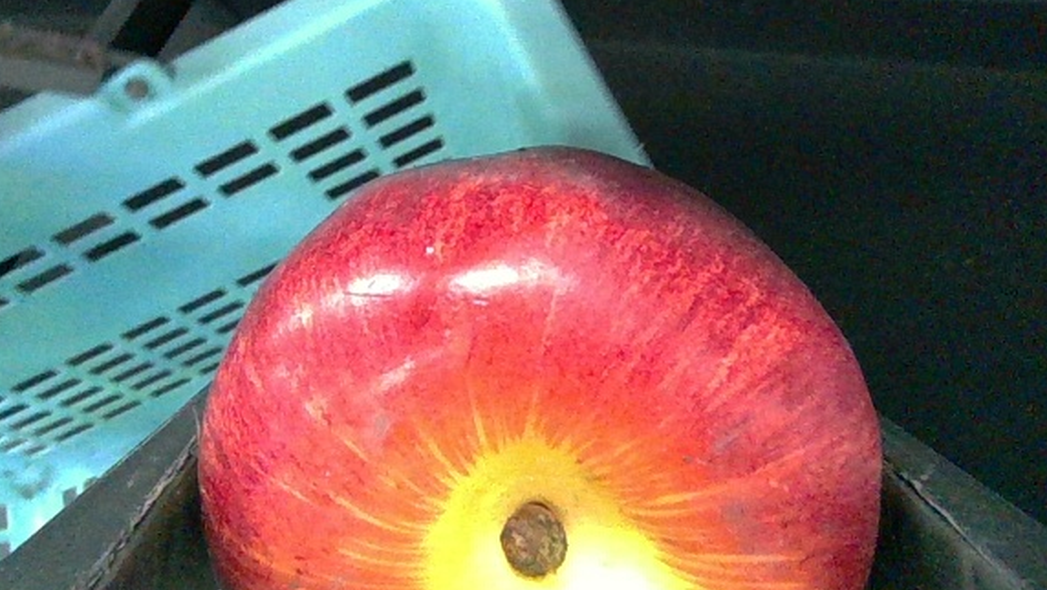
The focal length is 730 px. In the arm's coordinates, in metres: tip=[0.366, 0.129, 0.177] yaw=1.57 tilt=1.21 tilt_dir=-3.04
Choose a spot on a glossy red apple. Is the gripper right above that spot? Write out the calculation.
Glossy red apple: at (539, 411)
Going straight down, the gripper lands at: (520, 401)
Offset right in the image ≈ 0.007 m
Offset up in the image ≈ -0.017 m
Image right, in the arm's axes = (cos(yaw), sin(yaw)) = (cos(1.57), sin(1.57)) = (0.001, 1.000)
Image up, in the arm's axes = (-sin(yaw), cos(yaw)) = (-1.000, 0.001)
Move = offset right * image right + offset up * image up = 0.007 * (0.001, 1.000) + (-0.017) * (-1.000, 0.001) = (0.017, 0.007) m
New position = tip + move = (0.366, 0.129) + (0.017, 0.007) = (0.383, 0.136) m
Distance to move = sqrt(0.017^2 + 0.007^2) = 0.018 m
Lined up (within 0.02 m)? 0.018 < 0.02, so yes
